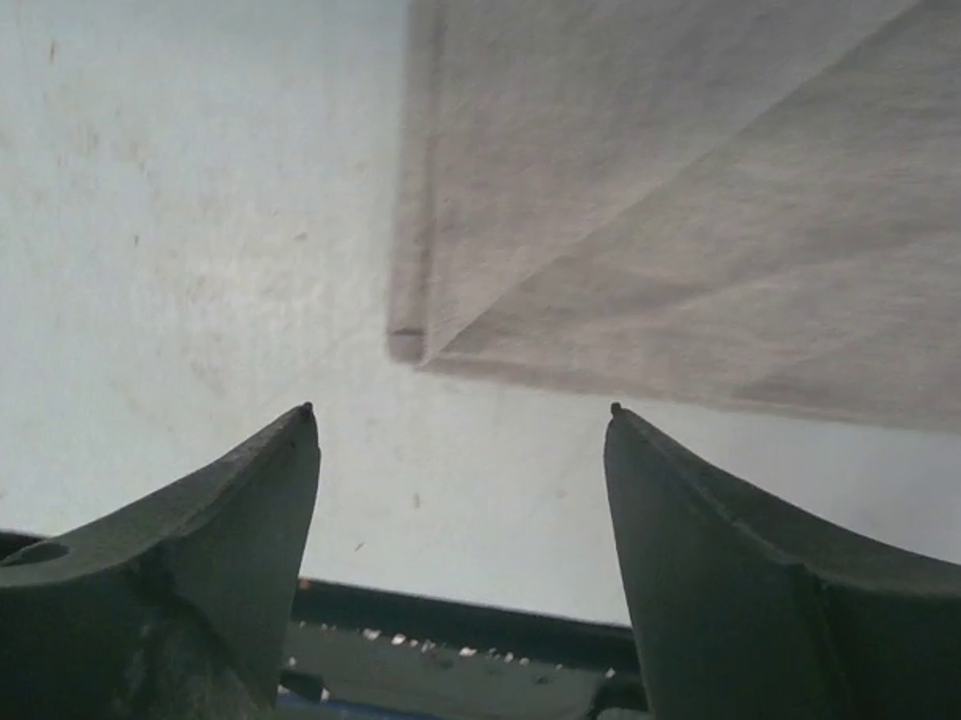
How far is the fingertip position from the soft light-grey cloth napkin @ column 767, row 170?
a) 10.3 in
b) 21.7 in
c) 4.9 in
c
